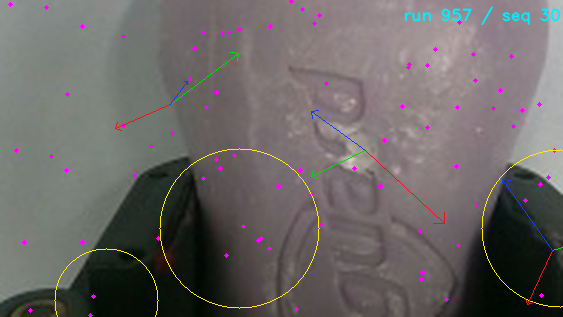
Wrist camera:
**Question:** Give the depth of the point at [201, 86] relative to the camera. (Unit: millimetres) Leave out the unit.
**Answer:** 72

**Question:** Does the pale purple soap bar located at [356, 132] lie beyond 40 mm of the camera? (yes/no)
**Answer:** yes

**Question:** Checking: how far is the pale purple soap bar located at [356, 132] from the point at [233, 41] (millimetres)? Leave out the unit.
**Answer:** 17

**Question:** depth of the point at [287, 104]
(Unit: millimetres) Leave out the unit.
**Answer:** 69

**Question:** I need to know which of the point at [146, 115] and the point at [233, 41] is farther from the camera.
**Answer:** point at [146, 115]

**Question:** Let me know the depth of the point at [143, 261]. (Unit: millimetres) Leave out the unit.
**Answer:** 69

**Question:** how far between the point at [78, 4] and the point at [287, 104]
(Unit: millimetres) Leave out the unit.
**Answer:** 49

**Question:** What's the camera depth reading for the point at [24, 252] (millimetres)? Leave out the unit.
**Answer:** 107

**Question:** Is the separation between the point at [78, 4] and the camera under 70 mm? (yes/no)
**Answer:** no

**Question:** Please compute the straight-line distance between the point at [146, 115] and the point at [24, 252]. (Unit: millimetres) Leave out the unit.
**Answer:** 33

